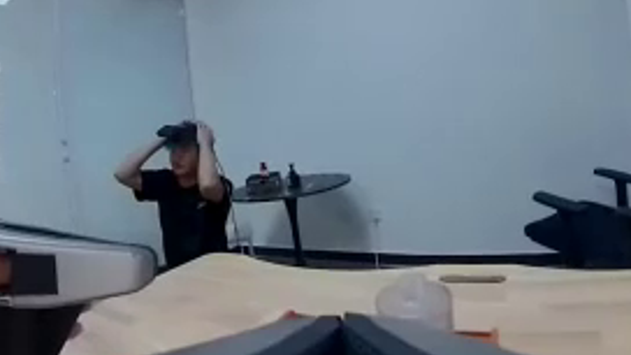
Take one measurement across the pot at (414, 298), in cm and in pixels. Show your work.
Actual span ≈ 6.5 cm
Edges: (378, 292), (454, 305)
Span in the image = √((454 − 378)² + (305 − 292)²) = 77 px
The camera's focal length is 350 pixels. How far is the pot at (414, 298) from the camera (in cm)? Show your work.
Distance = focal length × actual span / span in the image = 350 × 6.5 / 77 = 29.5 cm
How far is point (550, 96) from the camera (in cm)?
179.5
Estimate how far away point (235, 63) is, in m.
2.62
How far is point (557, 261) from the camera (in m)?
1.84
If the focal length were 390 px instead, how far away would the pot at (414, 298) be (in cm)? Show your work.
Distance = focal length × actual span / span in the image = 390 × 6.5 / 77 = 32.9 cm
